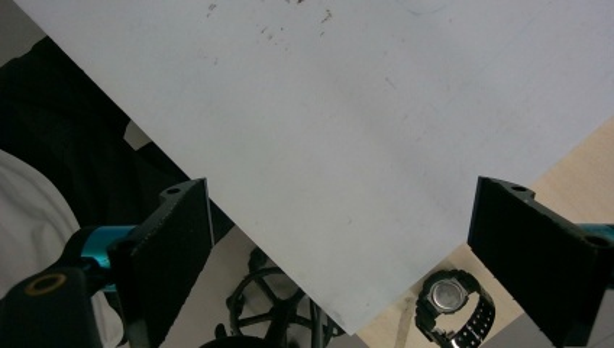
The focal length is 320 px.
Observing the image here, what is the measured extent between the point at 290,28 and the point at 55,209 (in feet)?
1.176

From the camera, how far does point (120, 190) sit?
41.2 centimetres

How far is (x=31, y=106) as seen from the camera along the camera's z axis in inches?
16.24

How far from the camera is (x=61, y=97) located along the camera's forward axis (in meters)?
0.442

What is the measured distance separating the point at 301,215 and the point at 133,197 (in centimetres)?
23.1

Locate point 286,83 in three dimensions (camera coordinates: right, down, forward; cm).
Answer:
(-2.3, -10.0, 35.1)

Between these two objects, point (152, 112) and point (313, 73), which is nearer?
point (313, 73)

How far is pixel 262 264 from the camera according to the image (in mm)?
1086

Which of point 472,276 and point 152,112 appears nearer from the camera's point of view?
point 472,276

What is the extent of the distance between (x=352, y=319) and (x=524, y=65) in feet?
1.099

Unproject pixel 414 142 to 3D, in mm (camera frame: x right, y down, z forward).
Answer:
(118, -33, 341)

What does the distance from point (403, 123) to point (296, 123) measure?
117mm

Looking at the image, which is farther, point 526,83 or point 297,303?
point 297,303

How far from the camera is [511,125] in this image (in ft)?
1.073

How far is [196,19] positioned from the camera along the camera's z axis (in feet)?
1.164

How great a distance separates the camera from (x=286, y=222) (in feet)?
1.214

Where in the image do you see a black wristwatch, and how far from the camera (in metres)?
(448,305), 0.359 metres

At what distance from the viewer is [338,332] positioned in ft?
3.435
